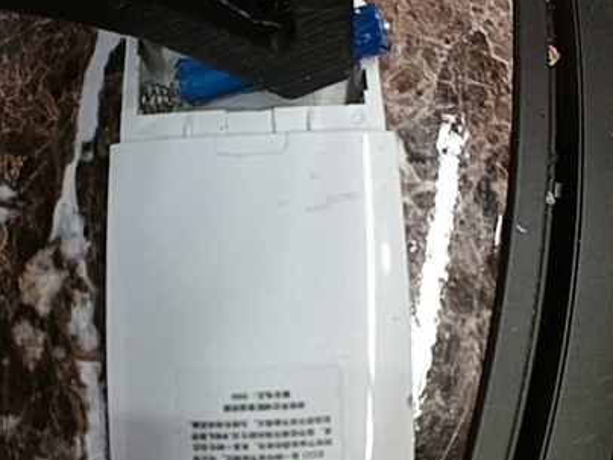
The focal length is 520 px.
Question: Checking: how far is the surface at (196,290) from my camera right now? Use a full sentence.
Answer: The surface at (196,290) sits 8.8 centimetres from the camera.

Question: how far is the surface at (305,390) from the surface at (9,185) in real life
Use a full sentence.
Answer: The Euclidean distance from the surface at (9,185) to the surface at (305,390) measures 8.1 centimetres.

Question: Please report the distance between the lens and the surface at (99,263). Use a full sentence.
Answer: From the lens, the surface at (99,263) is about 10.5 centimetres away.

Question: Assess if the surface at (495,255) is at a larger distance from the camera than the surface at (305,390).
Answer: Yes

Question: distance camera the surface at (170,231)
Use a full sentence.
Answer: The depth at the surface at (170,231) is 9.0 centimetres.

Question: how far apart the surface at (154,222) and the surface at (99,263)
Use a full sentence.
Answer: Taking depth into account, the surface at (154,222) and the surface at (99,263) are 2.4 centimetres apart.

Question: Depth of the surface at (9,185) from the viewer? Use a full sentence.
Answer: Measured from the camera, the surface at (9,185) is 10.7 centimetres away.

